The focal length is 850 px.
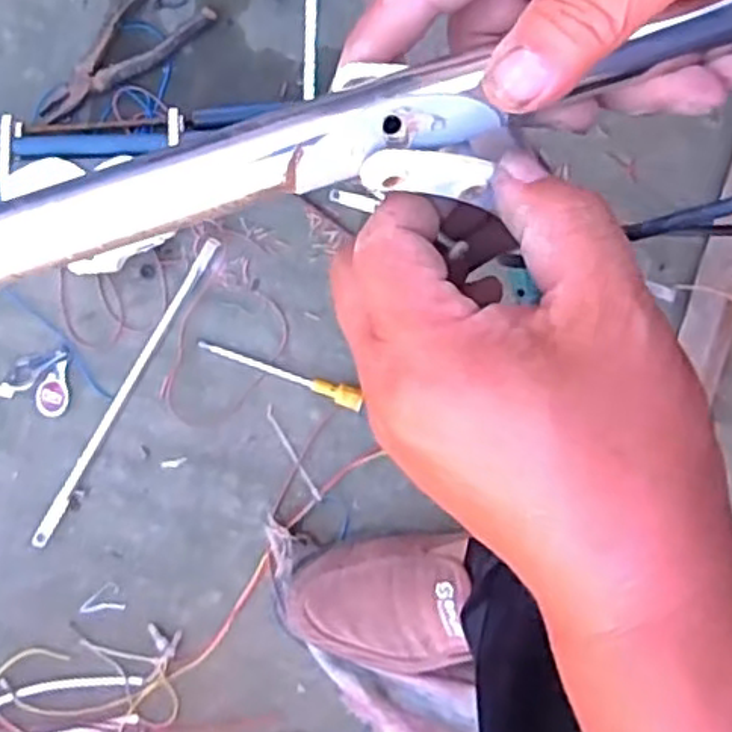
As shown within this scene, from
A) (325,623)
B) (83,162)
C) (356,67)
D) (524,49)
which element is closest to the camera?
(524,49)

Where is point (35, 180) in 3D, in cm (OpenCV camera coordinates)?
(-25.8, -14.3, 61.6)

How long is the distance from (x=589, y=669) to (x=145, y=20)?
23.61 inches

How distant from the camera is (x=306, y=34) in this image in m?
0.671

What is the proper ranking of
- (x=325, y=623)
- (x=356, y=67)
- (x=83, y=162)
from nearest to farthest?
1. (x=356, y=67)
2. (x=83, y=162)
3. (x=325, y=623)

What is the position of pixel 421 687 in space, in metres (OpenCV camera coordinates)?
(0.036, 0.242, 0.730)

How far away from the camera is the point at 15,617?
0.695 meters

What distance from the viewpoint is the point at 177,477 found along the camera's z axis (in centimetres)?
69.7

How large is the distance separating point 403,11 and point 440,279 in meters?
0.080

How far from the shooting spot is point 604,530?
228 mm

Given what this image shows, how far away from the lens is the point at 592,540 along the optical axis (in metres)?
0.231

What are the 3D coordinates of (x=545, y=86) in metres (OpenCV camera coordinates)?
(0.047, -0.075, 0.225)

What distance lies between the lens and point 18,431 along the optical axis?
0.682 meters

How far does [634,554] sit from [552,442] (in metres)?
0.032

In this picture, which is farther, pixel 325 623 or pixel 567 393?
pixel 325 623

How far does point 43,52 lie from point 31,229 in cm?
50.3

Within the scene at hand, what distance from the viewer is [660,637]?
23.2 cm

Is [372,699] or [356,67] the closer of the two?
[356,67]

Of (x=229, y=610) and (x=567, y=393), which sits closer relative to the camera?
(x=567, y=393)

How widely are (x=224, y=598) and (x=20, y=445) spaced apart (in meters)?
0.206

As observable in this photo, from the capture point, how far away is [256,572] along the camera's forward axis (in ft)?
2.341

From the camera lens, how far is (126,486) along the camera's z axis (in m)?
0.697

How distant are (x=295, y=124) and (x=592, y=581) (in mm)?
143
